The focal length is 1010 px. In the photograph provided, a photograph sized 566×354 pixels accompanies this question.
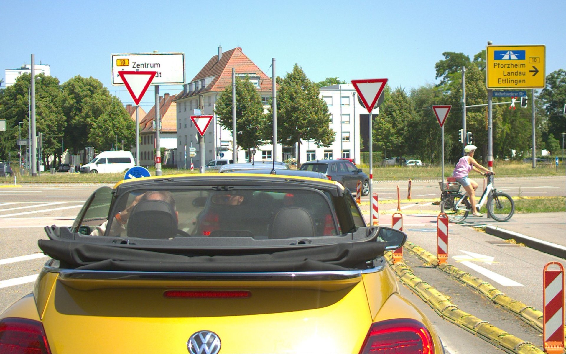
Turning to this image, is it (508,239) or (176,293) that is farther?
(508,239)

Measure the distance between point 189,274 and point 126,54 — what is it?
879 inches

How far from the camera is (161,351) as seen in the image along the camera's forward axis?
3.33 m

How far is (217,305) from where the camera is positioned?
11.4ft

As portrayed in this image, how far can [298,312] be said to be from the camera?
11.5 feet

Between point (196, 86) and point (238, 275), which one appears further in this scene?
point (196, 86)

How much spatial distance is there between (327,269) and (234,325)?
46cm

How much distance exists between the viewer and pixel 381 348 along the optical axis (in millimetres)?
3449

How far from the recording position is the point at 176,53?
25.5 meters

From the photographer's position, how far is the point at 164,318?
3.47 metres

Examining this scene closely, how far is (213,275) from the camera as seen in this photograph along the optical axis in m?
3.65

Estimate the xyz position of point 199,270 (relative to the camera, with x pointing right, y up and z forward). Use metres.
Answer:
(-0.30, -0.35, 3.67)

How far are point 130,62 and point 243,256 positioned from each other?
22.0 m

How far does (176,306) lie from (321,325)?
51 cm

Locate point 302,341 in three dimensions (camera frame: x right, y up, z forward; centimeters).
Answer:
(7, -56, 340)

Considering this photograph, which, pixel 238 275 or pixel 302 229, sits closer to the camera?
pixel 238 275

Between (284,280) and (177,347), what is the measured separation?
48 cm

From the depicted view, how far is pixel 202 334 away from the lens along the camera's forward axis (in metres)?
3.40

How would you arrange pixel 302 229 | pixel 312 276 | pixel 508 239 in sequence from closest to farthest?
pixel 312 276, pixel 302 229, pixel 508 239

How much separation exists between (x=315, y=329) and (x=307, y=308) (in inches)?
3.3

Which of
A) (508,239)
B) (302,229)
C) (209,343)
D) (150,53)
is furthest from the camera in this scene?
(150,53)

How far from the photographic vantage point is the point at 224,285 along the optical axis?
143 inches

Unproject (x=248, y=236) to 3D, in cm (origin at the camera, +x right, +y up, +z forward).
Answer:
(-15, -29, 465)
